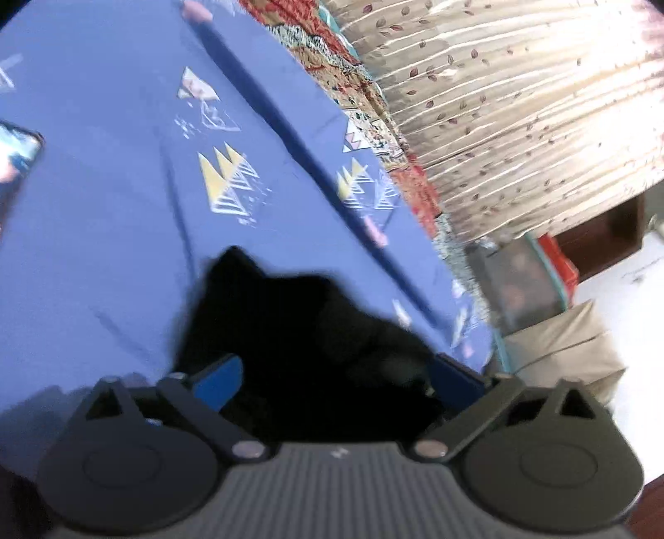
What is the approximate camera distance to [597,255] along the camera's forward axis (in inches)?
56.11

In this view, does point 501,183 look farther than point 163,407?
Yes

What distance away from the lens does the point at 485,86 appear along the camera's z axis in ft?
3.367

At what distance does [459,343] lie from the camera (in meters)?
0.925

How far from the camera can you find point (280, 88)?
1.571 ft

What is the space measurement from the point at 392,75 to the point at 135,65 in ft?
3.644

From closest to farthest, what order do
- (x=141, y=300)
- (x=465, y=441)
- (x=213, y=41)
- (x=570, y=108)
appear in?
(x=465, y=441), (x=141, y=300), (x=213, y=41), (x=570, y=108)

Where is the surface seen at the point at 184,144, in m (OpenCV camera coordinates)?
(-0.168, -0.152, 0.278)

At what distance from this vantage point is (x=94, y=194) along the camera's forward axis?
0.561 feet

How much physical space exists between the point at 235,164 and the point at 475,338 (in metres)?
0.935

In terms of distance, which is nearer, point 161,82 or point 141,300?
point 141,300

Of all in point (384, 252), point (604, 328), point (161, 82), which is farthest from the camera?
point (604, 328)

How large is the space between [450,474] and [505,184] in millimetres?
1588

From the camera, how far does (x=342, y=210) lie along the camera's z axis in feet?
1.964

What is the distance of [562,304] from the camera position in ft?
3.562

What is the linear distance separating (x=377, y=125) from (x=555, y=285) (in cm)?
103.7

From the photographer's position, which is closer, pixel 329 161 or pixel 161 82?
pixel 161 82

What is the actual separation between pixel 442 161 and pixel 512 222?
518 mm

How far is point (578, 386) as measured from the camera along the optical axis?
0.239 feet

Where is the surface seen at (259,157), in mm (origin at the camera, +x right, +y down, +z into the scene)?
(-119, -187, 416)

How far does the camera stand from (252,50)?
0.436 metres

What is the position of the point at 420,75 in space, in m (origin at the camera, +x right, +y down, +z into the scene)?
(0.326, -0.866, 1.038)

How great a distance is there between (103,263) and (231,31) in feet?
1.682
